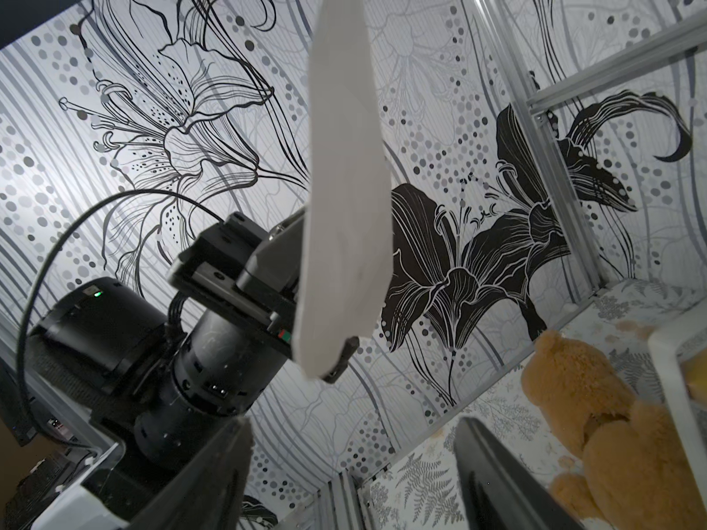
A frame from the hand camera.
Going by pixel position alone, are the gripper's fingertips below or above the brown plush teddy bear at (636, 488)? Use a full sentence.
In the picture, the gripper's fingertips are above the brown plush teddy bear at (636, 488).
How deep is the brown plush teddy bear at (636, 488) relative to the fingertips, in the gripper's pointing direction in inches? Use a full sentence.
Ignoring sideways offset, the brown plush teddy bear at (636, 488) is ahead of the fingertips along the gripper's pointing direction by 4.8 inches.
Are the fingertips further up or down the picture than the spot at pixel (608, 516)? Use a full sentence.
The fingertips are further up in the picture.
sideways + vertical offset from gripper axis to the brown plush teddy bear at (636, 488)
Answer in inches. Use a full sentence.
Before approaching the brown plush teddy bear at (636, 488), the arm must first move 11.8 inches to the right and 9.9 inches down.
